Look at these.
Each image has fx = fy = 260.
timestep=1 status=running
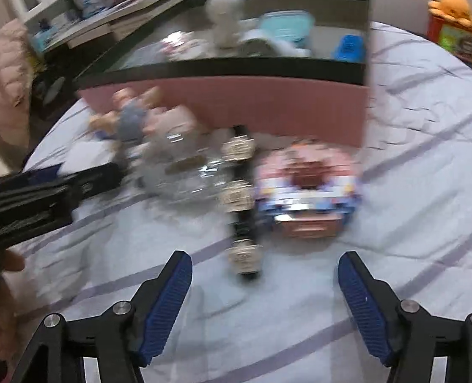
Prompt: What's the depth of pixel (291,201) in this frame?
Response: roughly 4.6 in

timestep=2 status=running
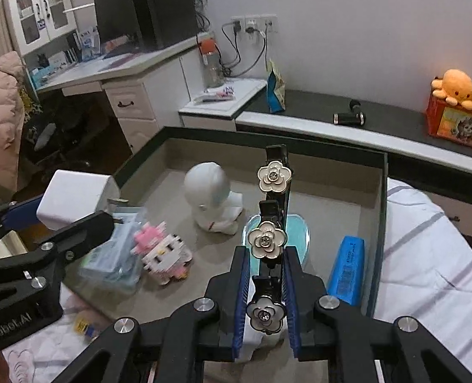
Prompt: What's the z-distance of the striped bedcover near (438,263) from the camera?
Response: roughly 7.2 in

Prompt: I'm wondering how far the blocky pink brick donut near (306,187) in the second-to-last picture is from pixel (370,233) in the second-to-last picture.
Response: roughly 1.6 in

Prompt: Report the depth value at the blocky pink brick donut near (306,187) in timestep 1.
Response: roughly 4.8 in

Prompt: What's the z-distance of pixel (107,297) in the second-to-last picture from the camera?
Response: roughly 5.3 in

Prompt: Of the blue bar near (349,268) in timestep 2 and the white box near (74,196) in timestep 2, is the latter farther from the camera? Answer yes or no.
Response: no

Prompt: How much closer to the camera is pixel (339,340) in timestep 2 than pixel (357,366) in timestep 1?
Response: 1.1 in

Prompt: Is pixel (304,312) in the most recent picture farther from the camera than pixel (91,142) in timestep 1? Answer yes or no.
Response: no

